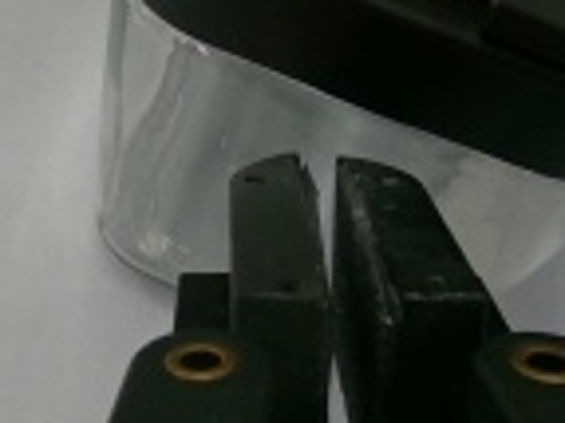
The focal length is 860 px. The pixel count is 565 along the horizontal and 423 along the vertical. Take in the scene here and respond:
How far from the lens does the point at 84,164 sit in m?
0.163

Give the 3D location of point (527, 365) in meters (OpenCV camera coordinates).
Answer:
(0.021, 0.013, 0.074)

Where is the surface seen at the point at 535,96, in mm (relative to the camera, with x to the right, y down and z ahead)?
(28, -13, 98)

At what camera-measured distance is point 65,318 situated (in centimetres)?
14.8

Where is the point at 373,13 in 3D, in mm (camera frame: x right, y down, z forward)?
(10, -22, 95)

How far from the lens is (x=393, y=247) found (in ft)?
0.277

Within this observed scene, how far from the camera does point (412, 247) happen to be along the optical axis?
0.084 meters

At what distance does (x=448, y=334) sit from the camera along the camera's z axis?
0.077 metres

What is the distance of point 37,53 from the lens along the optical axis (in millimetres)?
173

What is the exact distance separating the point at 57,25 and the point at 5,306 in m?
0.064

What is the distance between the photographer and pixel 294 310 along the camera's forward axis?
0.255 feet

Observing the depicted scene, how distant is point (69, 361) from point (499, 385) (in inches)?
3.61

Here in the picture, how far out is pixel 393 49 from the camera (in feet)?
0.320

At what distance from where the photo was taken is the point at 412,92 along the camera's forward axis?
9.9 centimetres
